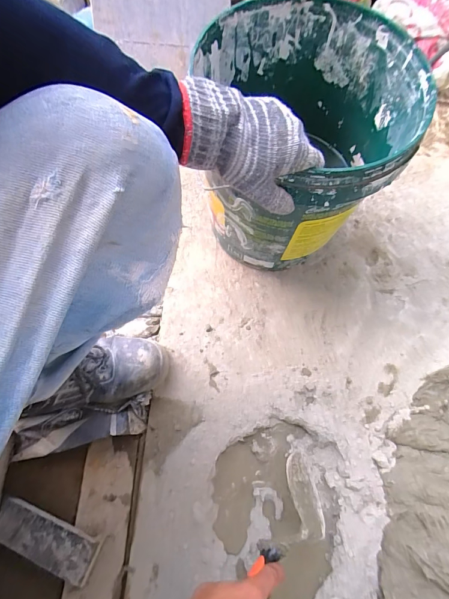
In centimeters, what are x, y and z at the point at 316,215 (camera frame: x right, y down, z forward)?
(12.5, -11.5, 45.7)

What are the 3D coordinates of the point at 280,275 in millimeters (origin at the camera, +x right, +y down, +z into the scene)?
(111, -48, 670)

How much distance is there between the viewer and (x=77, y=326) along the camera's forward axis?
0.768 ft

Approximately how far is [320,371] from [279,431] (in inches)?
5.16

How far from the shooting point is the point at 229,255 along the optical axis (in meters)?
0.672

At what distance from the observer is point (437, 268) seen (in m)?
0.676

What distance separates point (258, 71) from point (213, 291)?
377mm

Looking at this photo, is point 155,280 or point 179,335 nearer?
point 155,280

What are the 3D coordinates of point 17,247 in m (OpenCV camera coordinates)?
(-0.113, -0.028, 0.180)

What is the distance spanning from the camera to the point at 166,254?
24.7 cm

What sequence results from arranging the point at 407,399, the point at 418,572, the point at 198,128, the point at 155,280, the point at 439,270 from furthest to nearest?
1. the point at 439,270
2. the point at 407,399
3. the point at 418,572
4. the point at 198,128
5. the point at 155,280

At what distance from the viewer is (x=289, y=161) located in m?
0.337

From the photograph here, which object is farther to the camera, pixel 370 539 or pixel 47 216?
pixel 370 539

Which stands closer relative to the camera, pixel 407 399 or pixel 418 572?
pixel 418 572

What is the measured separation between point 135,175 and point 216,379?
459mm

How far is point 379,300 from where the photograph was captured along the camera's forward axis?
2.141 feet

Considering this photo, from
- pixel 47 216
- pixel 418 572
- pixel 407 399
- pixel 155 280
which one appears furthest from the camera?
pixel 407 399

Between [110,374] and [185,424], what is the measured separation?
152 millimetres

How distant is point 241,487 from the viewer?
20.27 inches

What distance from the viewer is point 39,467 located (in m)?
0.542

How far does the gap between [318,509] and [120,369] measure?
350 millimetres

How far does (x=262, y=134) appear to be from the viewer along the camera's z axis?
1.070ft

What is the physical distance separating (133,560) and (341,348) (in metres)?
0.471
